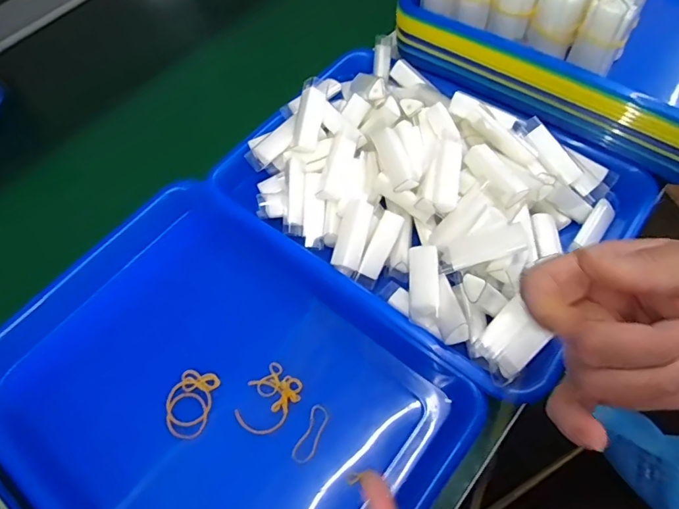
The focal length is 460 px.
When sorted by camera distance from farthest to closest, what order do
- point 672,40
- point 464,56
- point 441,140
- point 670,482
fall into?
point 672,40 > point 464,56 > point 441,140 > point 670,482

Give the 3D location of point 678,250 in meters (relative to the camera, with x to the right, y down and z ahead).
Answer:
(0.139, -0.002, 0.191)

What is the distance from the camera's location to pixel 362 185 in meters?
0.393

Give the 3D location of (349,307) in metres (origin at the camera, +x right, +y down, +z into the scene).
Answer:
(0.008, 0.042, 0.368)

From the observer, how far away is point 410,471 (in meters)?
0.320

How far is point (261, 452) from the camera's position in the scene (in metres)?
0.338

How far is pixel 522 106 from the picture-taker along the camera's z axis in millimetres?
440

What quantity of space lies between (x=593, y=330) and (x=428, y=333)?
0.157m

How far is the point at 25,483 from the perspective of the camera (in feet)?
1.030

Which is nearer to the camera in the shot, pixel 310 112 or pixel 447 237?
pixel 447 237

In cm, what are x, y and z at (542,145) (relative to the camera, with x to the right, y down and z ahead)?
(17.0, -9.2, 38.9)

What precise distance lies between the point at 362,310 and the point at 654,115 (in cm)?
27.9

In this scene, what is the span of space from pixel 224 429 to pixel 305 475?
0.222 feet

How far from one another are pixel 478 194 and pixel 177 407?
0.281 meters

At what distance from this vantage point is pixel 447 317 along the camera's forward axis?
330 mm

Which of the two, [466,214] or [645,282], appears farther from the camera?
[466,214]

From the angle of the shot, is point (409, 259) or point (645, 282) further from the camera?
point (409, 259)

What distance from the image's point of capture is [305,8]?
69.05 inches

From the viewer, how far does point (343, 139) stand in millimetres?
390

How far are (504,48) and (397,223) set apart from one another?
0.194 m

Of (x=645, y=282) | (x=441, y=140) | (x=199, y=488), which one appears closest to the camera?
(x=645, y=282)

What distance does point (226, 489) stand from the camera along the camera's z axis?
0.329 metres

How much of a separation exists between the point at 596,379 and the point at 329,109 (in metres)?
0.308
